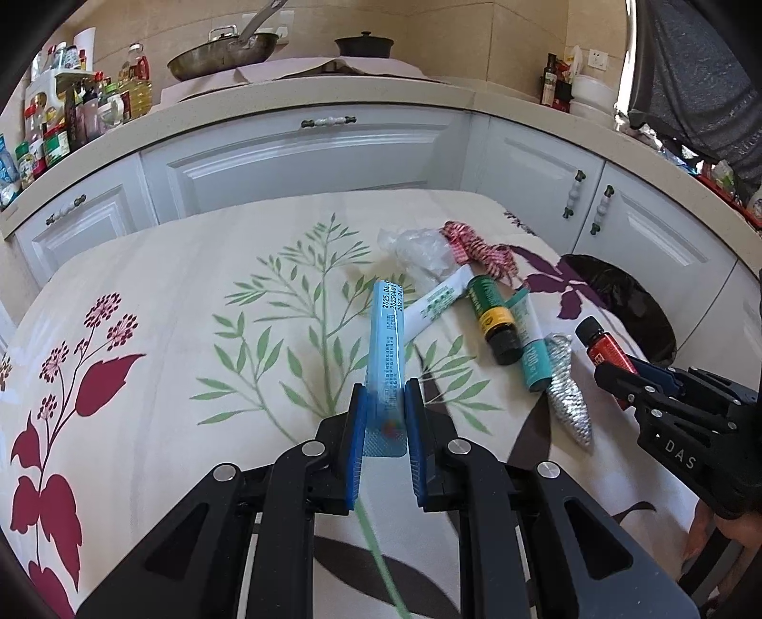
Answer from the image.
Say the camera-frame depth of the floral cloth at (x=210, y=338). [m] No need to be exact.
0.18 m.

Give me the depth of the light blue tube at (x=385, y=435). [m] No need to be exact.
0.11 m.

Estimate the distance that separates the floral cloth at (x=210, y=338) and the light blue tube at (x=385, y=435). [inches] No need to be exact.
6 in.

